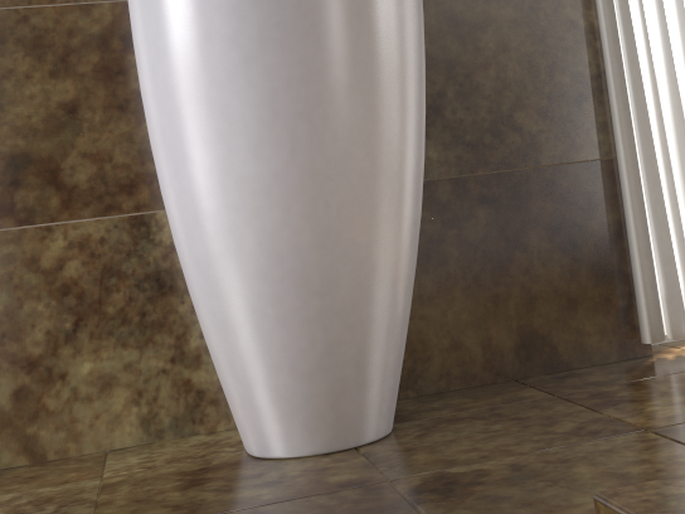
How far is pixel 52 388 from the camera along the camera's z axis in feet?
6.02

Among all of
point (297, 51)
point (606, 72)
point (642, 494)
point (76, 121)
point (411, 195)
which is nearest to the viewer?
point (642, 494)

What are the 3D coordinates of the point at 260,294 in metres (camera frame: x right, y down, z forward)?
(-0.11, 0.04, 1.52)

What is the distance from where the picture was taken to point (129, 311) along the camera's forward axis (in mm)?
1853

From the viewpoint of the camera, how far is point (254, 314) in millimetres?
1535

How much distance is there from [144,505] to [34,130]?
674mm

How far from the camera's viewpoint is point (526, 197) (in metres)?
1.96

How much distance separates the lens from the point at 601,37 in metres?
1.96

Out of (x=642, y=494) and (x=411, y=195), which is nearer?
(x=642, y=494)

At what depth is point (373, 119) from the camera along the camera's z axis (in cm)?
151

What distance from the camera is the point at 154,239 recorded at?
6.09 feet

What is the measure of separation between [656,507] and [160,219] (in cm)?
130

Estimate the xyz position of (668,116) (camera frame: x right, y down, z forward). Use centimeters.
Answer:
(60, -25, 196)

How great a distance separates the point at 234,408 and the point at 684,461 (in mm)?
644

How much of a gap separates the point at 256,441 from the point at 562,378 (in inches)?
22.4

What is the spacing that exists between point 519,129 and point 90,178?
74 centimetres

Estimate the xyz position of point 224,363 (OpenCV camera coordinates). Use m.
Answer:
(-0.16, 0.14, 1.60)

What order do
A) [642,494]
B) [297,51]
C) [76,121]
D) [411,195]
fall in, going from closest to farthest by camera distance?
[642,494]
[297,51]
[411,195]
[76,121]

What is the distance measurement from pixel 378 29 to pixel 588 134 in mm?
636

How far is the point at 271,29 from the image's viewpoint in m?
1.45

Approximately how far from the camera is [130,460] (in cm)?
175

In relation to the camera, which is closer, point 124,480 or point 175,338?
point 124,480
